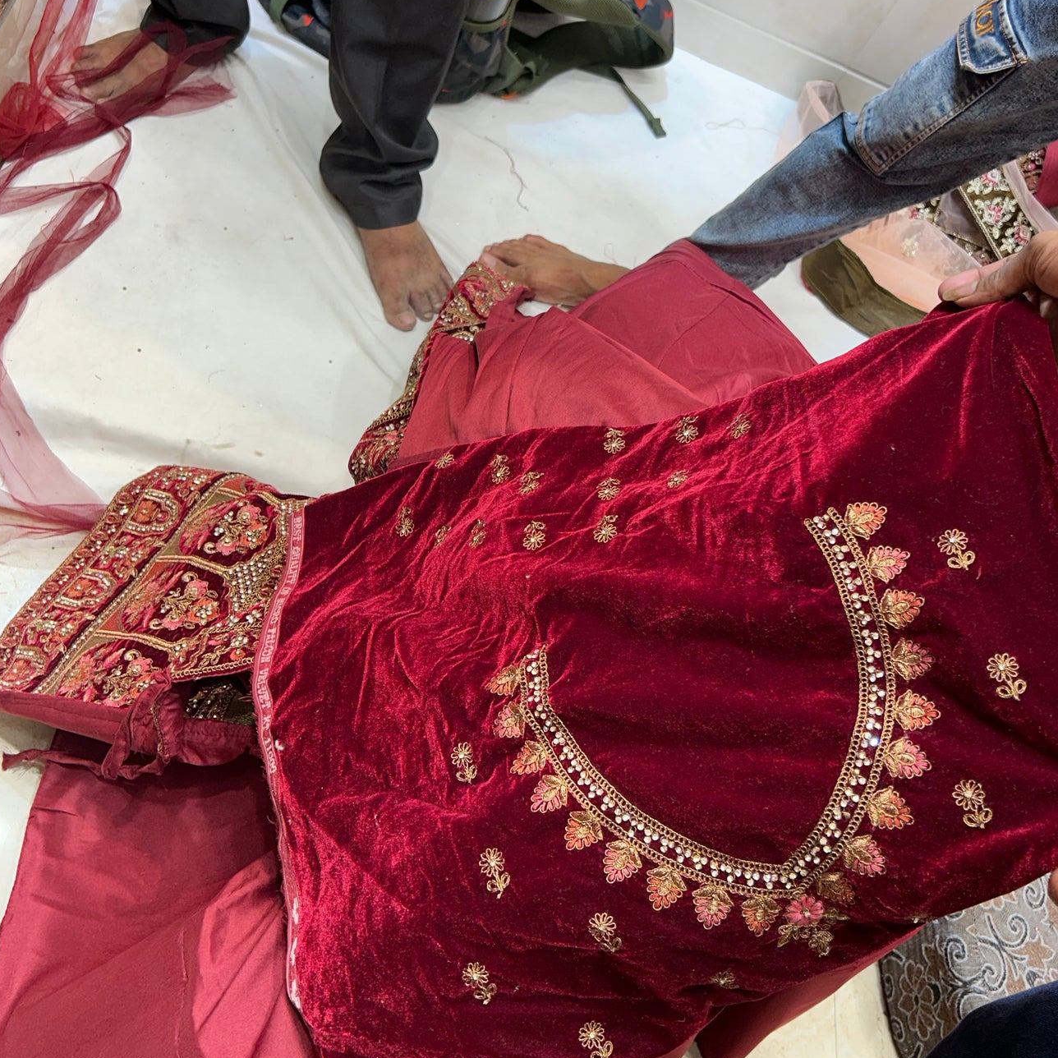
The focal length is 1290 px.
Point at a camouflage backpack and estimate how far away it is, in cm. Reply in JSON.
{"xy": [531, 18], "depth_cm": 136.0}
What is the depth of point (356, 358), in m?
1.152
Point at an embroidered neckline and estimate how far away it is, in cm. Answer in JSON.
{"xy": [840, 802], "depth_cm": 64.7}
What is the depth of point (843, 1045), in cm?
106.3
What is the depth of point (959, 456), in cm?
65.5
